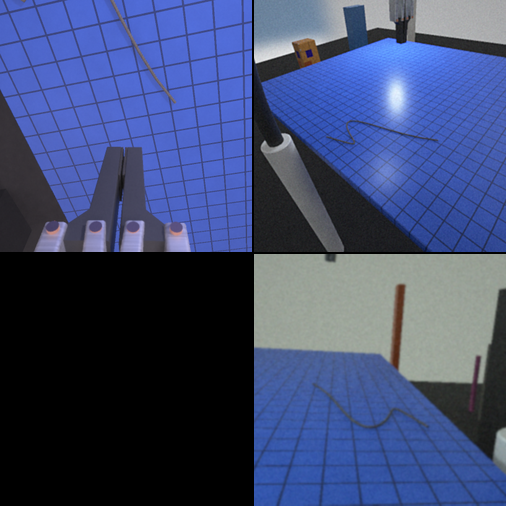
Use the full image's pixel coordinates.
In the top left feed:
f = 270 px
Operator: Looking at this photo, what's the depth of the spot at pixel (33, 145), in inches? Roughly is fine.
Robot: 20
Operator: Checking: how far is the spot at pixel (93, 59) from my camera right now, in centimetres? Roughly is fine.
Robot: 41
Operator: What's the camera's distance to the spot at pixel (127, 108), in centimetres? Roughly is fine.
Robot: 44
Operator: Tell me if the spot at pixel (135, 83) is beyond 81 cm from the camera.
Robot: no
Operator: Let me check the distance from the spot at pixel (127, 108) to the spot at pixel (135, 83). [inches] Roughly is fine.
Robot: 2
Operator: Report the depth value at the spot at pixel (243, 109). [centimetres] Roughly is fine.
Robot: 43
